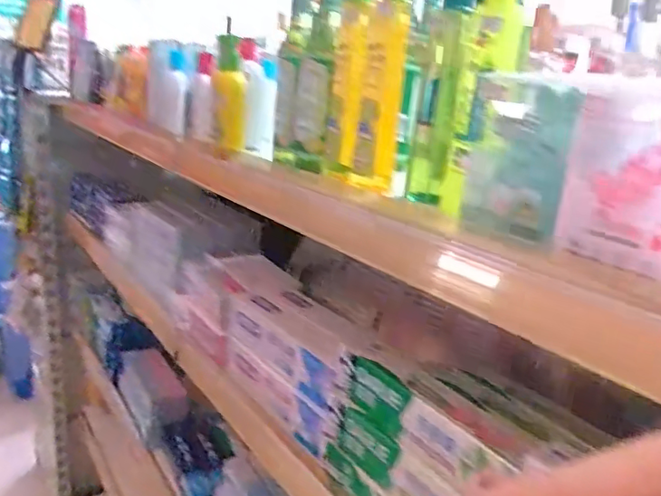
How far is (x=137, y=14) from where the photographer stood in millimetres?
1550

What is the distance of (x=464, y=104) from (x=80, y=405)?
1633 millimetres

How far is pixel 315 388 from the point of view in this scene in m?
0.619

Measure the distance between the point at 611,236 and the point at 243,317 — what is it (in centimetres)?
53.8

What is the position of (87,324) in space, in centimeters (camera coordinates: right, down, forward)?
(-67.7, 21.3, 155.7)

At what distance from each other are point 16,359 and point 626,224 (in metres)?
2.479

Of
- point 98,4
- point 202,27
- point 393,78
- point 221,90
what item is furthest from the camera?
point 202,27

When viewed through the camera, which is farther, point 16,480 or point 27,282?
point 16,480

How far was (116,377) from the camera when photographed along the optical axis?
4.348ft

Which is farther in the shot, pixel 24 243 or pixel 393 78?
pixel 24 243

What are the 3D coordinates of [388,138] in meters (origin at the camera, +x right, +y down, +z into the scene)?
(0.057, -0.106, 0.543)

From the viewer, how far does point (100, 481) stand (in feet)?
5.742

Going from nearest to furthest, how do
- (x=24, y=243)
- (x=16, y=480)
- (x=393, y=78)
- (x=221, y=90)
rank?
(x=393, y=78)
(x=221, y=90)
(x=24, y=243)
(x=16, y=480)

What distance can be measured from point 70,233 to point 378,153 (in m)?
1.276

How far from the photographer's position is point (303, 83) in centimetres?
60.9

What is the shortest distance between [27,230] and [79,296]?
24.8 centimetres

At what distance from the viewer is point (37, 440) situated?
2225 mm

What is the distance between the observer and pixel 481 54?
1.446 feet

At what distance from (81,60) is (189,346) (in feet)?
2.942

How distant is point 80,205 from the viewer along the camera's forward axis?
5.041ft

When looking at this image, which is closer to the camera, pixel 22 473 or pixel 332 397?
pixel 332 397

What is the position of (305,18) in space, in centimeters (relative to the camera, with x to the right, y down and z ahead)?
(-2.8, -25.8, 62.8)

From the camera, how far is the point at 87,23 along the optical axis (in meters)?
1.350
